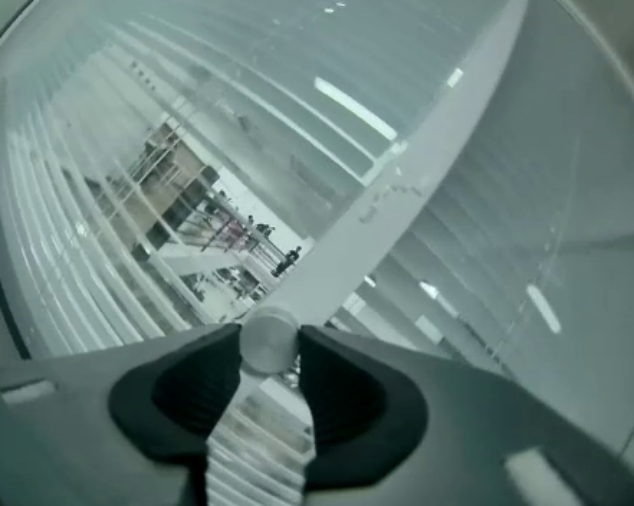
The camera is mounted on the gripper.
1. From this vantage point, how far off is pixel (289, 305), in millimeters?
around 127mm
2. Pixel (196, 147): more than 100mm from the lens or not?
yep
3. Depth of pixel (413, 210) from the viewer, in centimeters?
around 13.2cm
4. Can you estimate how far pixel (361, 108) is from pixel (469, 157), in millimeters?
around 101mm
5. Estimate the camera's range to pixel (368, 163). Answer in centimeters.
around 15.7cm
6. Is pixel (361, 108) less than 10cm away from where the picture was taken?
nope
